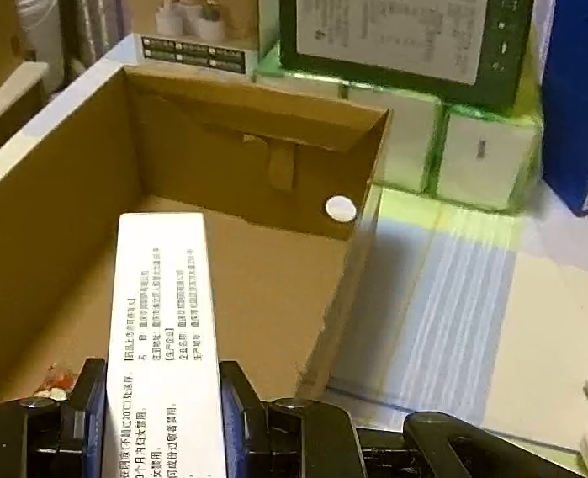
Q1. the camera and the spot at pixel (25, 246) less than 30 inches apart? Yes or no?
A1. yes

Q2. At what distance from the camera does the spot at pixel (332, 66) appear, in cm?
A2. 50.9 centimetres.

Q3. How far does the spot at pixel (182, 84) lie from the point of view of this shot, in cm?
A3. Maybe 45.5 centimetres.

